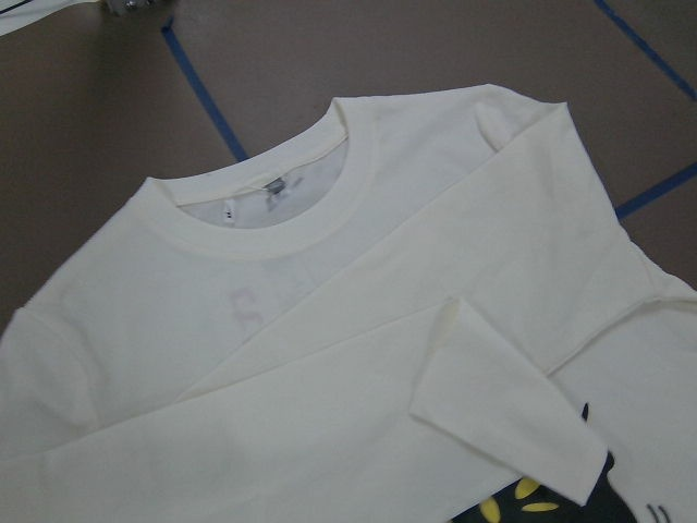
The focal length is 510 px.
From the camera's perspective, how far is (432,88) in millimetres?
450

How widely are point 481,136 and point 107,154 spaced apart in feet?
1.014

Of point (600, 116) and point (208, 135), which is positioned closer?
point (208, 135)

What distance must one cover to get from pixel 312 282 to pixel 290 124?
14.4 cm

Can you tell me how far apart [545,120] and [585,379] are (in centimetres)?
22.4

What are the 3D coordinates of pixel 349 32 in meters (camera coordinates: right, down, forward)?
(0.000, -0.216, 0.470)

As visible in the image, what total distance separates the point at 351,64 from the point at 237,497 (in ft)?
1.182

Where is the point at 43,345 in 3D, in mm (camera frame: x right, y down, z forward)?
(-206, 55, 340)

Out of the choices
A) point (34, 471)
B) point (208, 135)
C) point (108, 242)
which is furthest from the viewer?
point (208, 135)

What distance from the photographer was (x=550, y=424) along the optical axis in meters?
0.340

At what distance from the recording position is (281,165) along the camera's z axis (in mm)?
409

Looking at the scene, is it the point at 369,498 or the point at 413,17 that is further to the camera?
the point at 413,17

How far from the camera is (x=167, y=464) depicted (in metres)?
0.311

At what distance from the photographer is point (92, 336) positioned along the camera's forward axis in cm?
34.7

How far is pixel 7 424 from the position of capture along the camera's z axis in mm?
321

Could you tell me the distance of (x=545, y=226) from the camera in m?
0.399

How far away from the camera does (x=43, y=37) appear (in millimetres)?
445

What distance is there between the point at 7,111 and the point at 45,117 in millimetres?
32

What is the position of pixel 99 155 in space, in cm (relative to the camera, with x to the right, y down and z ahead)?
(-19.9, -8.7, 40.4)

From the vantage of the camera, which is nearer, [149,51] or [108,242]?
[108,242]

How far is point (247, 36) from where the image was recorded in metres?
0.461

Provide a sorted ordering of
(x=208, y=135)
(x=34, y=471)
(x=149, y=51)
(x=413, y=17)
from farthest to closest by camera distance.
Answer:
(x=413, y=17), (x=149, y=51), (x=208, y=135), (x=34, y=471)

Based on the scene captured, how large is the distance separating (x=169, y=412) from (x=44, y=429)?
0.079m
